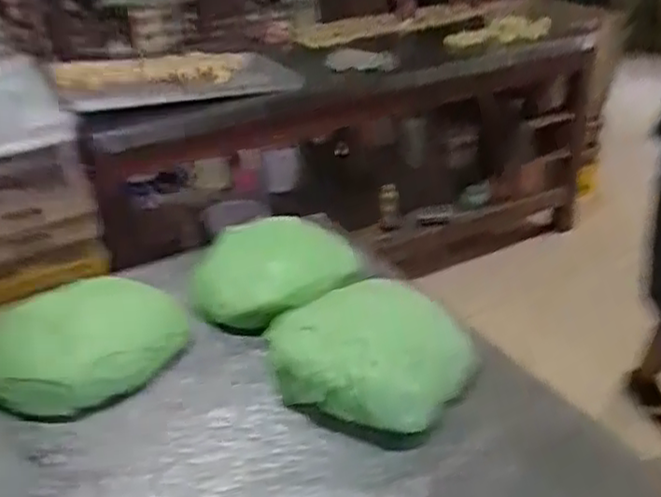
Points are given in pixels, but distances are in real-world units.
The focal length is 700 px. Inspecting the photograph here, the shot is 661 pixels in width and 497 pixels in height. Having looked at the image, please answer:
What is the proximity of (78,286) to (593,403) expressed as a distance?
157.1 centimetres

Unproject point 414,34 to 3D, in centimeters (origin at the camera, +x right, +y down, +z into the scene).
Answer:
(33.4, -85.6, 278.8)

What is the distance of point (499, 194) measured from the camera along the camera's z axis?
8.697ft

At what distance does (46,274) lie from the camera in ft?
6.394

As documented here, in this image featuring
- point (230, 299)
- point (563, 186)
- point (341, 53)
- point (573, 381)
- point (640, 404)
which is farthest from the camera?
point (563, 186)

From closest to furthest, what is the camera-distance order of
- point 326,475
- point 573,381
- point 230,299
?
point 326,475 → point 230,299 → point 573,381

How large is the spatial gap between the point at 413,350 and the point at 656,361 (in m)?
1.193

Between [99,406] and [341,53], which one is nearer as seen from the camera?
[99,406]

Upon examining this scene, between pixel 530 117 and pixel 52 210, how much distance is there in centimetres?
174.1

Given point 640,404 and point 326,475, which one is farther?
point 640,404

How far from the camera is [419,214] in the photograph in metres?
2.408

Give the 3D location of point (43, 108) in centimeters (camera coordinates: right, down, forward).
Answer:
(-71.8, -34.9, 174.7)

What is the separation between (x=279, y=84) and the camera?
2.042m

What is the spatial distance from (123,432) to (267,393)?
17.9 centimetres

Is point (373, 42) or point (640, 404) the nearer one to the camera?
point (640, 404)

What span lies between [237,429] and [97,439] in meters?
0.169

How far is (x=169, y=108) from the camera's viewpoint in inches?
72.97

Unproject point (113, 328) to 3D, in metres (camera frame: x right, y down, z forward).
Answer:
(-0.314, 0.116, 1.010)

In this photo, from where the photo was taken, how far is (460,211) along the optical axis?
2.533 m

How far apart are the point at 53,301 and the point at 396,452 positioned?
566 millimetres

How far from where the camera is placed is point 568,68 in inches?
101.08

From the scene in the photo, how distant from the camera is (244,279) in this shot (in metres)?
1.079

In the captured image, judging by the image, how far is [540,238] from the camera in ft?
9.312
